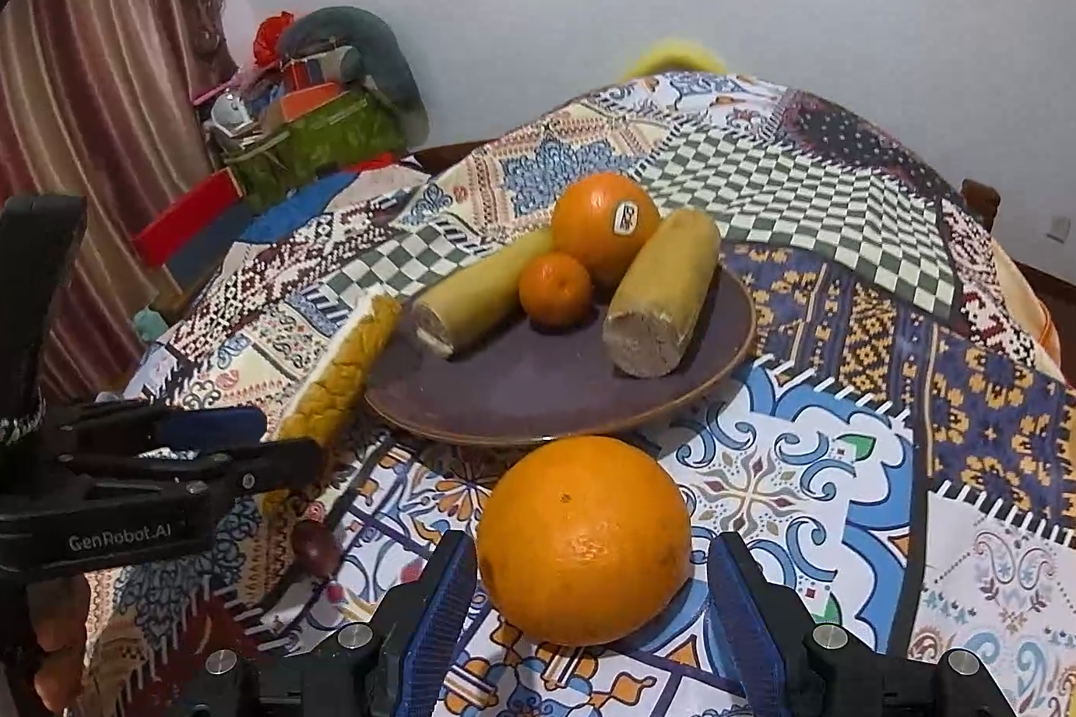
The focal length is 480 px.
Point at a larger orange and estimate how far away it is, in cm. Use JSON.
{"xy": [583, 533], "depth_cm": 11.8}
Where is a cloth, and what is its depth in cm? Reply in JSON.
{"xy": [903, 459], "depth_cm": 16.5}
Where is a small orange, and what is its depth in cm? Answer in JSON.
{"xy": [604, 216], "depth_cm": 22.8}
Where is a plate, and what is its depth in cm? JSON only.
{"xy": [526, 385], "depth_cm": 21.5}
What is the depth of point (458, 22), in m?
1.065
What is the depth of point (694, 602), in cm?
13.9
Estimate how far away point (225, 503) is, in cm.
11.7
